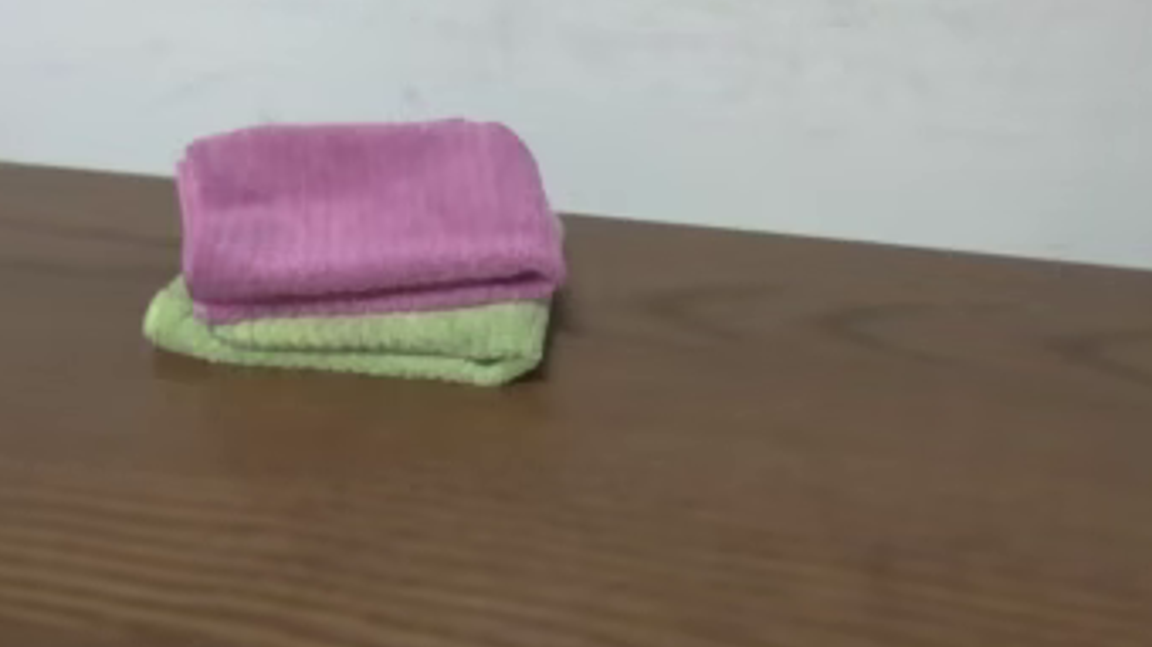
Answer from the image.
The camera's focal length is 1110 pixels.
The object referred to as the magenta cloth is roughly 152 mm long.
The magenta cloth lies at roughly 467 mm from the camera.
